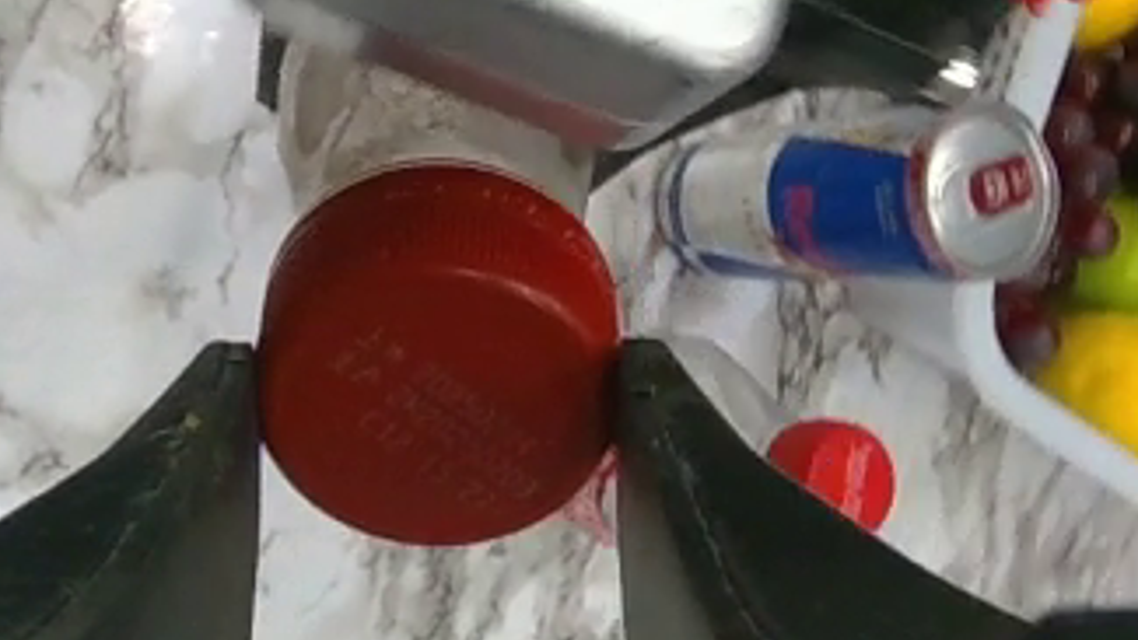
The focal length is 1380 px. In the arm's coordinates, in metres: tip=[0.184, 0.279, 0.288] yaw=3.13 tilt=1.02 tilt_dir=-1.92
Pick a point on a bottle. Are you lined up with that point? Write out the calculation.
Bottle: pixel (828, 456)
Where the gripper would land if it went straight down: (443, 374)
Error right in the image ≈ 0.157 m
Error up in the image ≈ -0.032 m
Image right, in the arm's axes = (cos(yaw), sin(yaw)) = (cos(3.13), sin(3.13)) = (-1.000, 0.012)
Image up, in the arm's axes = (-sin(yaw), cos(yaw)) = (-0.012, -1.000)
Move = error right × image right + error up × image up = 0.157 × (-1.000, 0.012) + (-0.032) × (-0.012, -1.000) = (-0.157, 0.034) m
Goal = tip + move = (0.184, 0.279) + (-0.157, 0.034) = (0.027, 0.313) m
Length of the move = √((-0.157)² + 0.034²) = 0.161 m
Lined up (within 0.02 m)? 0.161 ≥ 0.02, so no
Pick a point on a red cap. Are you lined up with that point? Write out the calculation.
Red cap: pixel (439, 333)
Where the gripper would land if it went straight down: (443, 374)
Error right in the image ≈ -0.005 m
Error up in the image ≈ 0.005 m
Image right, in the arm's axes = (cos(yaw), sin(yaw)) = (cos(3.13), sin(3.13)) = (-1.000, 0.012)
Image up, in the arm's axes = (-sin(yaw), cos(yaw)) = (-0.012, -1.000)
Move = error right × image right + error up × image up = -0.005 × (-1.000, 0.012) + 0.005 × (-0.012, -1.000) = (0.005, -0.005) m
Goal = tip + move = (0.184, 0.279) + (0.005, -0.005) = (0.189, 0.274) m
Length of the move = √(0.005² + (-0.005)²) = 0.007 m
Lined up (within 0.02 m)? 0.007 < 0.02, so yes
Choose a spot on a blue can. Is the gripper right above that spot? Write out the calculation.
Blue can: pixel (905, 194)
Where the gripper would land if it went straight down: (443, 374)
Error right in the image ≈ 0.214 m
Error up in the image ≈ 0.033 m
Image right, in the arm's axes = (cos(yaw), sin(yaw)) = (cos(3.13), sin(3.13)) = (-1.000, 0.012)
Image up, in the arm's axes = (-sin(yaw), cos(yaw)) = (-0.012, -1.000)
Move = error right × image right + error up × image up = 0.214 × (-1.000, 0.012) + 0.033 × (-0.012, -1.000) = (-0.214, -0.030) m
Goal = tip + move = (0.184, 0.279) + (-0.214, -0.030) = (-0.030, 0.249) m
Length of the move = √((-0.214)² + (-0.030)²) = 0.216 m
Lined up (within 0.02 m)? 0.216 ≥ 0.02, so no
